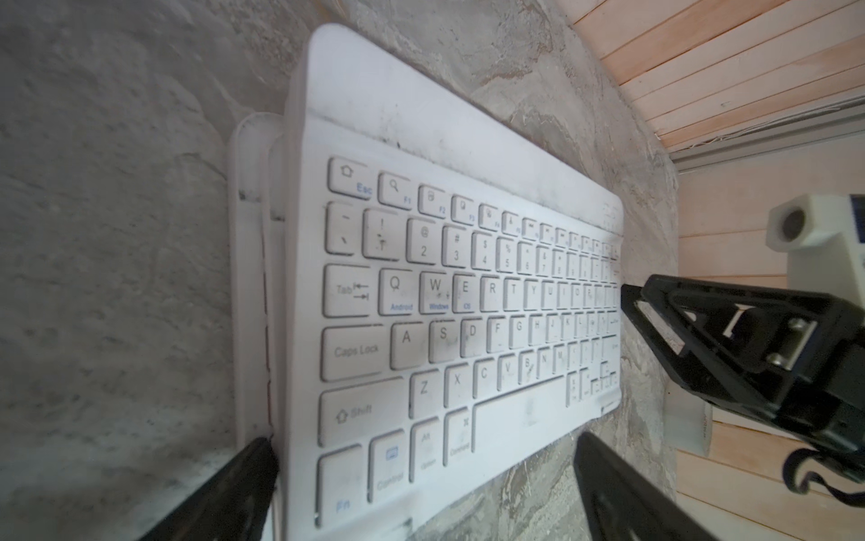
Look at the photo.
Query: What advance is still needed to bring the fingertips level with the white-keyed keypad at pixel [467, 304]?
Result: Approx. 0.047 m.
